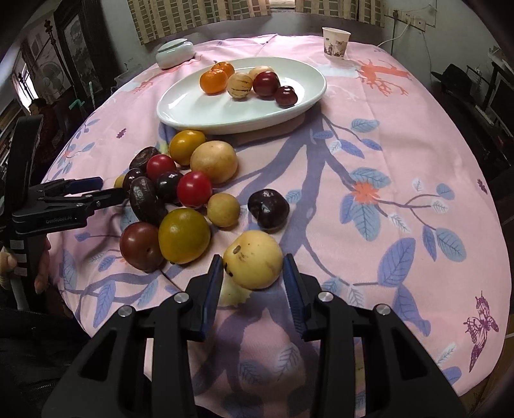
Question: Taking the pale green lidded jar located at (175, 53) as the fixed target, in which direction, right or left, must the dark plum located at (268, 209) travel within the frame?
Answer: left

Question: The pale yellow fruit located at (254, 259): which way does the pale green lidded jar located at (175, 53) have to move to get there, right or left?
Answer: right

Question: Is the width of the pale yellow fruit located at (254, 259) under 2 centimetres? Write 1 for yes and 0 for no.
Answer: 0

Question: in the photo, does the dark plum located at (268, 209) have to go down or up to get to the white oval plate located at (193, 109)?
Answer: up

